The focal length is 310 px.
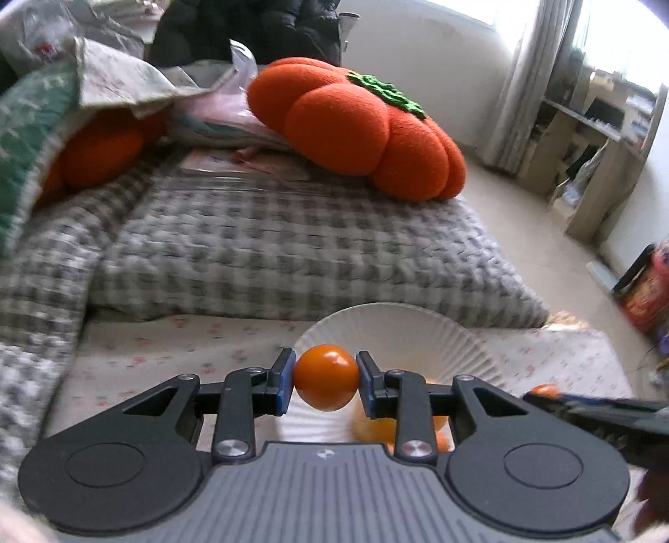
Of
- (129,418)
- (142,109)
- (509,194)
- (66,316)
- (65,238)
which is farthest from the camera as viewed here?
(509,194)

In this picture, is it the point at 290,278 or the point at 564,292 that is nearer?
the point at 290,278

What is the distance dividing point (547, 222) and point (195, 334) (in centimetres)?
202.7

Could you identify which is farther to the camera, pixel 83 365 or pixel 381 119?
pixel 381 119

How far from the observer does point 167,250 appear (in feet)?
0.956

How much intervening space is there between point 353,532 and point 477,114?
2516 millimetres

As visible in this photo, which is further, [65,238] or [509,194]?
[509,194]

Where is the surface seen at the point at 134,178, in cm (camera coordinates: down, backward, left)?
(-15.4, -41.5, 32.1)

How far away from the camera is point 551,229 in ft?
5.119

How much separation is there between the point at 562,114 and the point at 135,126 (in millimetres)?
2422

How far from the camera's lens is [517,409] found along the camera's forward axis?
69 millimetres

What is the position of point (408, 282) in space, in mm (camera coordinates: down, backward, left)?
(12, -341, -82)

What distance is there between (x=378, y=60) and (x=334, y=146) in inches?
76.67

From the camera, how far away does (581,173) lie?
1.340 m

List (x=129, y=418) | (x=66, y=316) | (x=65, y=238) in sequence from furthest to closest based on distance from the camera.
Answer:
(x=65, y=238), (x=66, y=316), (x=129, y=418)

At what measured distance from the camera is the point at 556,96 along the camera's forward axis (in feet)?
5.391

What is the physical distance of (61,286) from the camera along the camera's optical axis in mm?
232

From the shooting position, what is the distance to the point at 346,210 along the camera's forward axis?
0.385 meters

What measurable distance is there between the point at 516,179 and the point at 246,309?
7.734ft

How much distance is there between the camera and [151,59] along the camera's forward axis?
64.3 cm

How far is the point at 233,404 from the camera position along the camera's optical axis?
0.251ft

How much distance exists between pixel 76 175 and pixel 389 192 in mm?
459

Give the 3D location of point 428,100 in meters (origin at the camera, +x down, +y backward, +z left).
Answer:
(-1.238, -1.943, -0.685)
